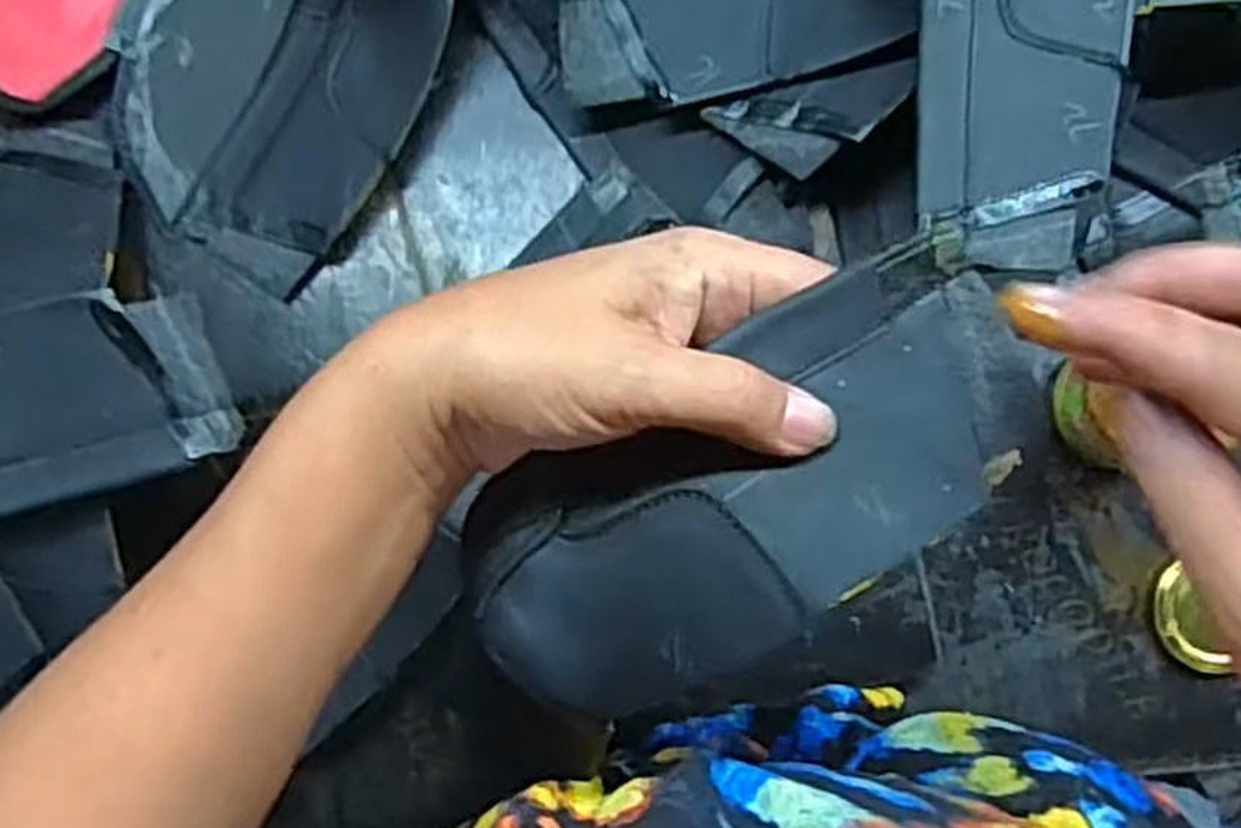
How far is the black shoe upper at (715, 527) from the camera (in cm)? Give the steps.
Edges: (491, 659), (1006, 336)
Physical span ≈ 17.2 cm
Apparent span = √((1006 − 491)² + (659 − 336)²) = 608 px
Focal length ≈ 1120 px
Distance from the camera = focal length × physical span / apparent span = 1120 × 17.2 / 608 = 31.7 cm
